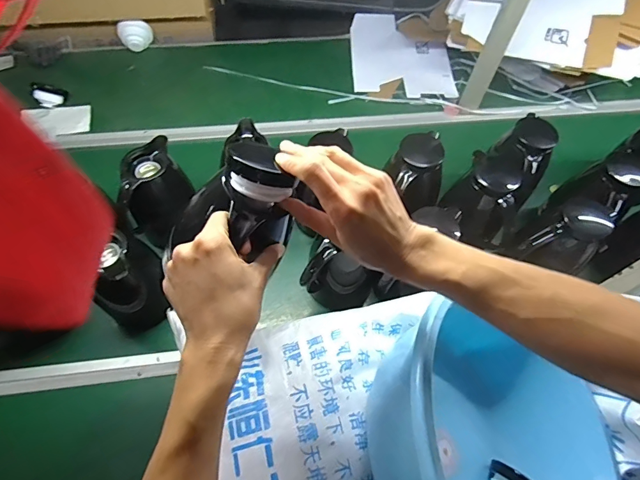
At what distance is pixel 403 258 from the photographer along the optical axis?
0.367 meters

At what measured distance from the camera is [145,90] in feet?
3.539

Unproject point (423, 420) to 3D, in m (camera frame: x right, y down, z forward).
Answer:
(0.093, 0.162, 0.360)

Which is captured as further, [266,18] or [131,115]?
[266,18]

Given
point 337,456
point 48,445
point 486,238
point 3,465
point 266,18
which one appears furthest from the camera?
point 266,18

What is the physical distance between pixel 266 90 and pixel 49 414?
1000 millimetres

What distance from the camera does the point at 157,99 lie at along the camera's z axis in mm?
1066

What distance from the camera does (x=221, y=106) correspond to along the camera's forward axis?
42.02 inches

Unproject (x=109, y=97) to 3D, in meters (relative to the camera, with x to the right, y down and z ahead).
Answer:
(-0.549, -0.372, 1.051)

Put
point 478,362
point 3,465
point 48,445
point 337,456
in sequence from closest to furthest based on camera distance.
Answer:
point 337,456
point 478,362
point 3,465
point 48,445

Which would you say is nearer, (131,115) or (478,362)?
(478,362)

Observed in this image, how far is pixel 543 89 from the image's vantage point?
1092 mm

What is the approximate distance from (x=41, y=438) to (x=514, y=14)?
147.8 centimetres

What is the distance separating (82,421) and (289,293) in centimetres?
72.2

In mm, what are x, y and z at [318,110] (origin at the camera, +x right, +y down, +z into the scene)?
(-4, -344, 1067)

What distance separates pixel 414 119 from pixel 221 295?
89.6cm

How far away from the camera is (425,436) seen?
1.157ft

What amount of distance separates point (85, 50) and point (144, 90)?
0.248 m

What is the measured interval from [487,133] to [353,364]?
31.41 inches

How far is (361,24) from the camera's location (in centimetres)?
119.8

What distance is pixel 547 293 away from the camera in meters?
0.323

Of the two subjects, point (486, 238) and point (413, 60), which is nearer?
point (486, 238)

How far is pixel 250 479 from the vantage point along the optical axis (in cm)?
43.8
